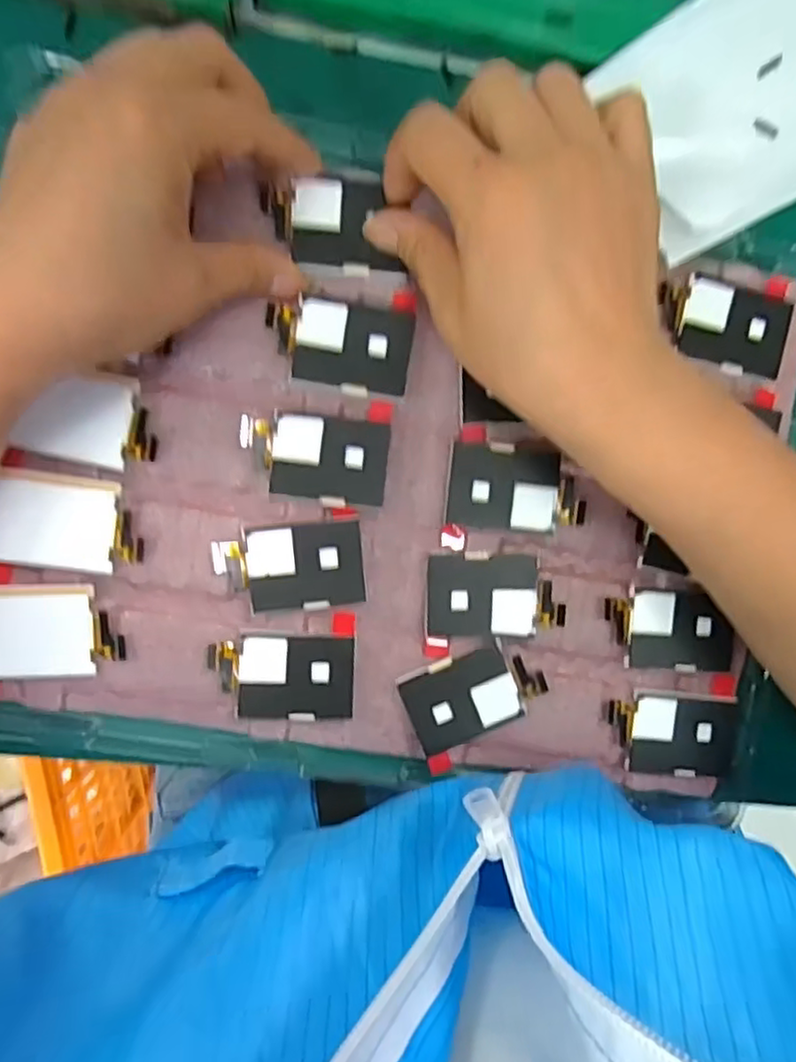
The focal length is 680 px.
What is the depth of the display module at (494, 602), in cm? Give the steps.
Edges: (425, 606), (563, 606)
Actual size ≈ 5.8 cm
Apparent size = 563 - 425 = 138 px
Depth = focal length * actual size / apparent size = 680 * 5.8 / 138 = 28.6 cm
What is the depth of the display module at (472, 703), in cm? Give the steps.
Edges: (409, 723), (525, 669)
Actual size ≈ 5.4 cm
Apparent size = sqrt((525 - 409)^2 + (723 - 669)^2) = 128 px
Depth = focal length * actual size / apparent size = 680 * 5.4 / 128 = 28.7 cm
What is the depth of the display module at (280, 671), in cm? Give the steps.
Edges: (207, 663), (354, 666)
Actual size ≈ 6.0 cm
Apparent size = sqrt((354 - 207)^2 + (666 - 663)^2) = 147 px
Depth = focal length * actual size / apparent size = 680 * 6.0 / 147 = 27.8 cm
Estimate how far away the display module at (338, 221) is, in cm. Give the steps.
Edges: (259, 204), (385, 204)
Actual size ≈ 4.9 cm
Apparent size = 385 - 259 = 126 px
Depth = focal length * actual size / apparent size = 680 * 4.9 / 126 = 26.4 cm
